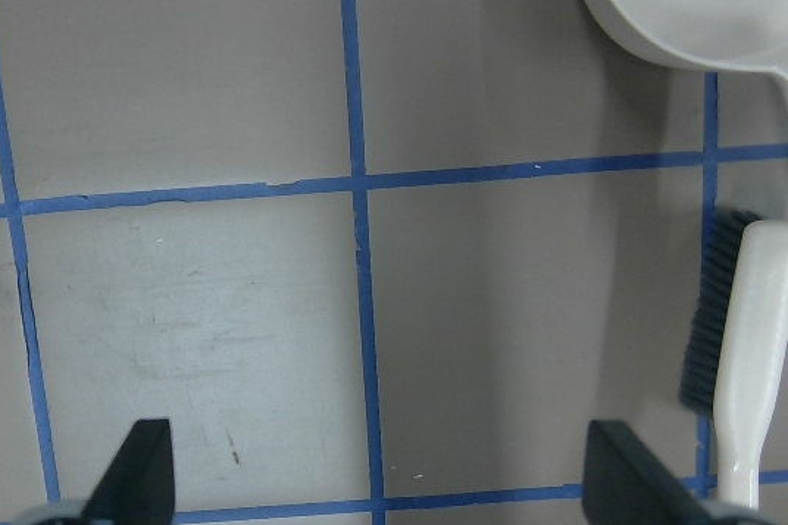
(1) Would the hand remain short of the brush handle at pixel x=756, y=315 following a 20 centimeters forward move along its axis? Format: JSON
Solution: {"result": true}
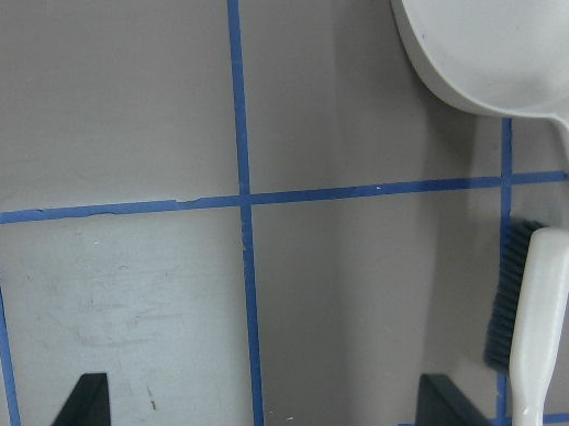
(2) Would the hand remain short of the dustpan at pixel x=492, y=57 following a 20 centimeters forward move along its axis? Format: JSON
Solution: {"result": true}
